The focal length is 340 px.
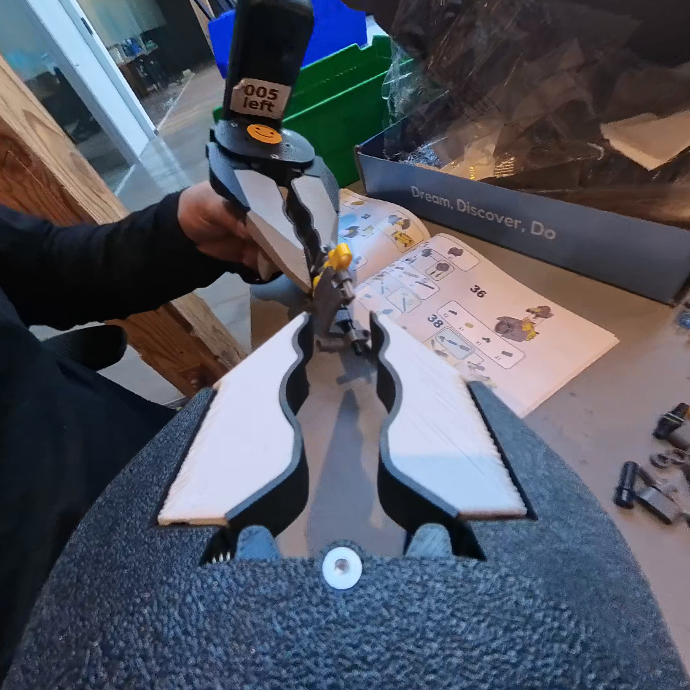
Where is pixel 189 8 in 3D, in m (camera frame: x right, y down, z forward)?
(-2.118, -4.588, 4.730)

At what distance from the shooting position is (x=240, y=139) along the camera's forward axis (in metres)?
0.245

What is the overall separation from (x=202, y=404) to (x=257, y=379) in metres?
0.016

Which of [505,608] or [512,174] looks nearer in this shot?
[505,608]

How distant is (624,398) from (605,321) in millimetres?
61

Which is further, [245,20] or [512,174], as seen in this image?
[512,174]

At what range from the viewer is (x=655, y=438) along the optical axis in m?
0.180

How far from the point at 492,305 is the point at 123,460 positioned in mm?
300

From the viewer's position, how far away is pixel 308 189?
0.802 feet

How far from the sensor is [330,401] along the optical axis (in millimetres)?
251

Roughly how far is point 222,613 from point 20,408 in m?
0.265

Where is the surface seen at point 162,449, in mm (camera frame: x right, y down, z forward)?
(-40, 23, 75)

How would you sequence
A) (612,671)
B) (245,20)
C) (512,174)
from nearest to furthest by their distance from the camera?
(612,671), (245,20), (512,174)

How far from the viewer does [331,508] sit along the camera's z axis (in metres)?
0.203

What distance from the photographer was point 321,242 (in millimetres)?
215

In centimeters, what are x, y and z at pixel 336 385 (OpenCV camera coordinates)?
(-0.6, 3.2, 25.9)

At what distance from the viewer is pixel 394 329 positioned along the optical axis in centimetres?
12.2

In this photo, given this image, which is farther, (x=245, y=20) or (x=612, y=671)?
(x=245, y=20)

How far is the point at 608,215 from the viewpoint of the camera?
8.59 inches

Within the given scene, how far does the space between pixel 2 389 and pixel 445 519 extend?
11.33 inches

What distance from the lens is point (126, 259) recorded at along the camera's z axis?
0.350 metres

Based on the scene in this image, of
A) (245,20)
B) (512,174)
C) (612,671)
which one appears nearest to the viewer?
(612,671)

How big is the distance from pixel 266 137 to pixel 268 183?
0.053 m
